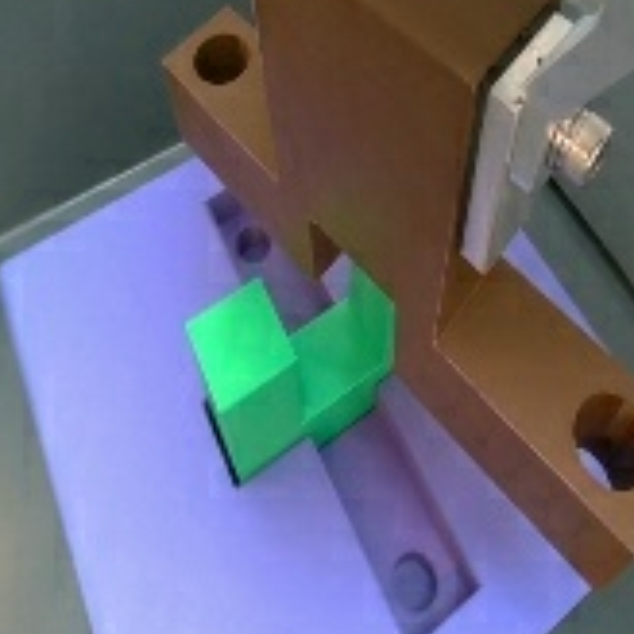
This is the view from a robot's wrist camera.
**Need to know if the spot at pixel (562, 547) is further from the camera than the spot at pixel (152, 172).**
No.

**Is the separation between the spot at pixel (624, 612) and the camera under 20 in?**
Yes.

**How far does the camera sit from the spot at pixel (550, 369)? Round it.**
About 6 in.

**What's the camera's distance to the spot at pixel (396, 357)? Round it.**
About 7 in.

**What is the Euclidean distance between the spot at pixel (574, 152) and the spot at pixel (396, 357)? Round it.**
About 4 in.

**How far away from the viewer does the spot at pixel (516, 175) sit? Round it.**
About 4 in.

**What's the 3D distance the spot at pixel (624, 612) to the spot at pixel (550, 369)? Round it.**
About 7 in.

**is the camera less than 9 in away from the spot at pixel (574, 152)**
Yes.

